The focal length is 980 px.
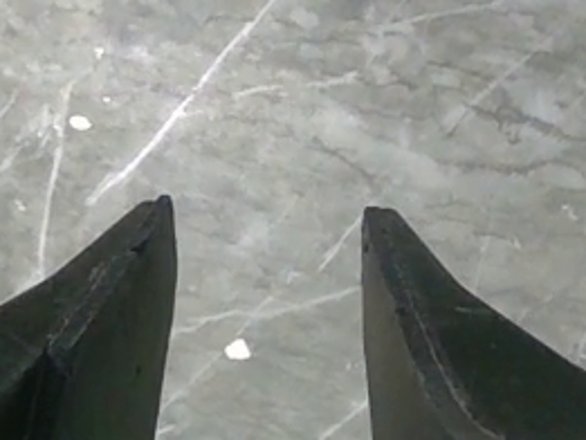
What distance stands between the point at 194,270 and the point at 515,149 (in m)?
0.13

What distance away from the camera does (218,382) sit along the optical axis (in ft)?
1.30

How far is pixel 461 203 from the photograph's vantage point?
341 mm

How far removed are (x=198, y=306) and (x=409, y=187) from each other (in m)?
0.10

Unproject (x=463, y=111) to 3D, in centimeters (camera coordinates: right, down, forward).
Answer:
(5.8, -3.7, 32.9)

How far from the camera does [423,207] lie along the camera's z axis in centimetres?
34.6

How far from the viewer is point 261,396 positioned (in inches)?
15.47

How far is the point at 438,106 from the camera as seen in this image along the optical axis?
1.085 feet

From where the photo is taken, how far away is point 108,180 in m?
0.38

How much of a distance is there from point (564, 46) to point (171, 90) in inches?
5.51

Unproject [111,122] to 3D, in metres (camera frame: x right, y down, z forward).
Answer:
(-0.069, -0.037, 0.367)

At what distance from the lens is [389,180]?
345mm

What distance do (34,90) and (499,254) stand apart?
18.4cm

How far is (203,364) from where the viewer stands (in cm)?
39.5

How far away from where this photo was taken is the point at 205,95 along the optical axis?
1.158ft

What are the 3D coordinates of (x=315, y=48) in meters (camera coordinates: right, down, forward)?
(0.008, -0.060, 0.335)

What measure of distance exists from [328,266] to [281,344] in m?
0.04

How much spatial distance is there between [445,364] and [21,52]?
12.34 inches
